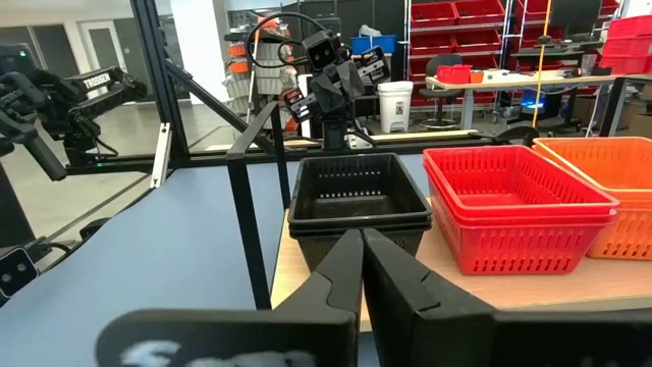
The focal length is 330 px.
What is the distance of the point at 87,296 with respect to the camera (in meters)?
0.351

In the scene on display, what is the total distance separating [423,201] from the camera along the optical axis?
264mm

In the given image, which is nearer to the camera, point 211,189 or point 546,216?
point 546,216

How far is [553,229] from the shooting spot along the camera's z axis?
0.238 m

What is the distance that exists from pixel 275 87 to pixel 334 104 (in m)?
2.249

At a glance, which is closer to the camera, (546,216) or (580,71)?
(546,216)

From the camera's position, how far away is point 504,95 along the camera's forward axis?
3894mm

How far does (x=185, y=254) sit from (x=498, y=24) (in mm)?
4586

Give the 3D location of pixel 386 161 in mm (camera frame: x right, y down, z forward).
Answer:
(69, -28, 386)

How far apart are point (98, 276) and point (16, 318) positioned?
74 mm

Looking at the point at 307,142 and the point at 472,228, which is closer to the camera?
the point at 472,228

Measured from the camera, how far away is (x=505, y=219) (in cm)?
23.5

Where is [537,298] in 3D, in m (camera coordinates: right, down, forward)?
(0.159, 0.085, 0.247)

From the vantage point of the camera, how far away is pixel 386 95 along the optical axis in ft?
12.936

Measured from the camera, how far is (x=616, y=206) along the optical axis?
0.227 m

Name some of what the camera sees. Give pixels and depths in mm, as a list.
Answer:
- white bucket (392, 102): 3959 mm

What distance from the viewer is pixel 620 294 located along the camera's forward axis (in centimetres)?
24.5

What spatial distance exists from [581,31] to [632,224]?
430.8 cm
